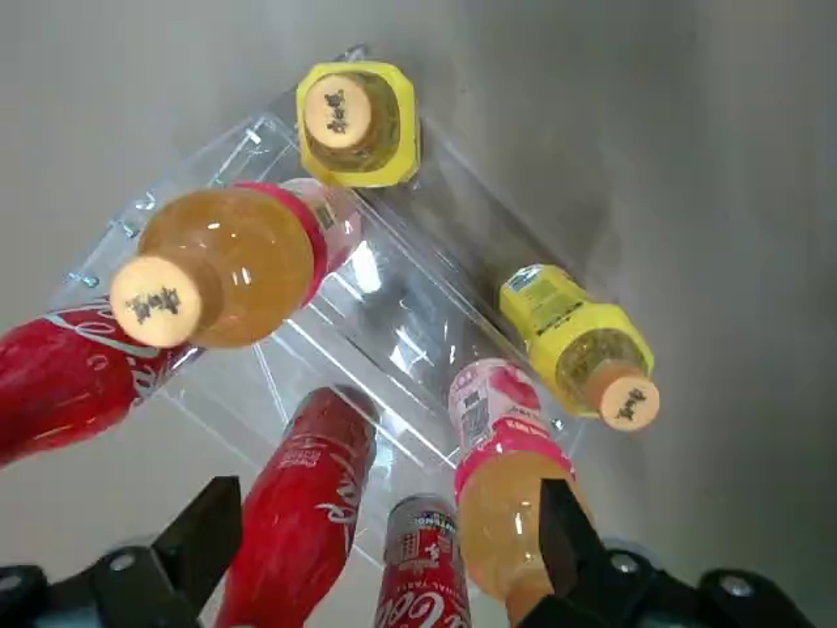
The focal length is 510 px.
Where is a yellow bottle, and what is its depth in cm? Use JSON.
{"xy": [591, 356], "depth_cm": 26.8}
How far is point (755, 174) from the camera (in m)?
0.41
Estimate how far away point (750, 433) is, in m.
0.48
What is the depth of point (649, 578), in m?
0.09
